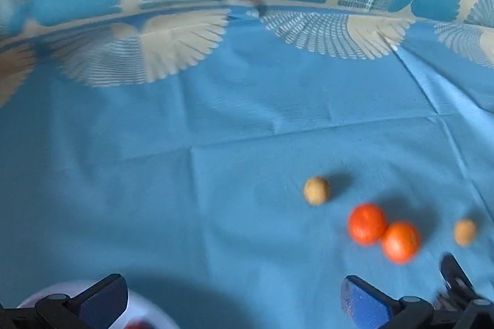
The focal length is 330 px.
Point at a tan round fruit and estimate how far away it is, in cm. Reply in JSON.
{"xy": [317, 191], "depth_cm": 28.9}
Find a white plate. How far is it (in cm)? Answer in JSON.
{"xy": [139, 308], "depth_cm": 23.2}
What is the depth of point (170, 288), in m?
0.26
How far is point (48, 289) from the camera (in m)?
0.23
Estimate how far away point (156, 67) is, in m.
0.38
